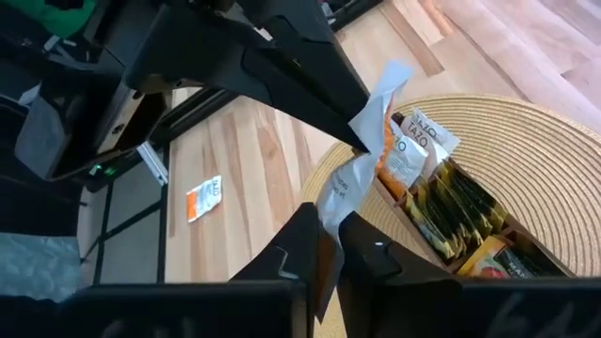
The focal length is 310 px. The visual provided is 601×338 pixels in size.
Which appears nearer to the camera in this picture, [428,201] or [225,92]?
[428,201]

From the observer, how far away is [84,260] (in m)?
2.25

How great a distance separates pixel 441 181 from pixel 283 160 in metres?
0.28

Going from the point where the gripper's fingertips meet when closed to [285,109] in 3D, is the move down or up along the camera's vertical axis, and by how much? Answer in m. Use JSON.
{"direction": "up", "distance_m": 0.037}

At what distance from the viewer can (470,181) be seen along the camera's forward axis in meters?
0.26

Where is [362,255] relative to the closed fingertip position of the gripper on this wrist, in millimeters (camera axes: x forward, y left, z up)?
(-41, -4, -2)

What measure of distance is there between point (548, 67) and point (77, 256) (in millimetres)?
2770

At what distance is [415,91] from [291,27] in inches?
14.71

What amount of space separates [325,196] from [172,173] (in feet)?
2.01

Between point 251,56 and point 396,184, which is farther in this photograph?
point 396,184

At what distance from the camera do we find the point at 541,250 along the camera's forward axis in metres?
0.22

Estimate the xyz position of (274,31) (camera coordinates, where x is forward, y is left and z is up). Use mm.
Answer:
(92, 7, 41)

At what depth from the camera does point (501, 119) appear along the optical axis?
0.34m

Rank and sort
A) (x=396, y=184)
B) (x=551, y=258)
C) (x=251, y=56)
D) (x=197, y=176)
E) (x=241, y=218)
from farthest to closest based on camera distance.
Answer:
(x=197, y=176) → (x=241, y=218) → (x=396, y=184) → (x=551, y=258) → (x=251, y=56)

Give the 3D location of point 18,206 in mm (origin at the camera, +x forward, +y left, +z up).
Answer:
(2118, 1965, -282)

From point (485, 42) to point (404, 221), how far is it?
10.68 inches

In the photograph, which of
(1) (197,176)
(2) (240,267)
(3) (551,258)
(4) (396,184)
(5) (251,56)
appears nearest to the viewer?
(5) (251,56)

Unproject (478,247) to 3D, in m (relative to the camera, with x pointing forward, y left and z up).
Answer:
(0.244, -0.145, -0.066)

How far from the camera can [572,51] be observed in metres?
0.34

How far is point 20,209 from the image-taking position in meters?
2.11

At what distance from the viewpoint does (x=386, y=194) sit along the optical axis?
0.33m

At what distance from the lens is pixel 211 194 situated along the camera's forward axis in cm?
54.5

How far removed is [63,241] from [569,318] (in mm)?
2787

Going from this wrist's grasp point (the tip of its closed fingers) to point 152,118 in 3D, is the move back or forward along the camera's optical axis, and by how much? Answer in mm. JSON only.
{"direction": "forward", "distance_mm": 43}

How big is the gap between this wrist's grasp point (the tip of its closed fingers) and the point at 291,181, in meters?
0.36

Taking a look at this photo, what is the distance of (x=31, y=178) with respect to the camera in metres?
2.34

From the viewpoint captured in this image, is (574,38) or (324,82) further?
(574,38)
